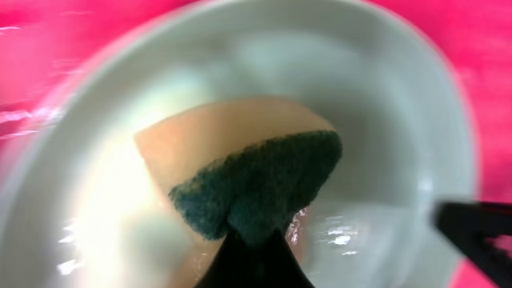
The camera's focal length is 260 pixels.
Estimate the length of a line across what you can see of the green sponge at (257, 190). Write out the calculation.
Physical size ≈ 6.8 cm
Opposite edges: (191, 227), (341, 146)
Size in the image = √((341 − 191)² + (227 − 146)²) = 170 px
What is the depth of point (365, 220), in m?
0.129
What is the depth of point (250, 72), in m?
0.090
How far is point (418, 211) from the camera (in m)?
0.142
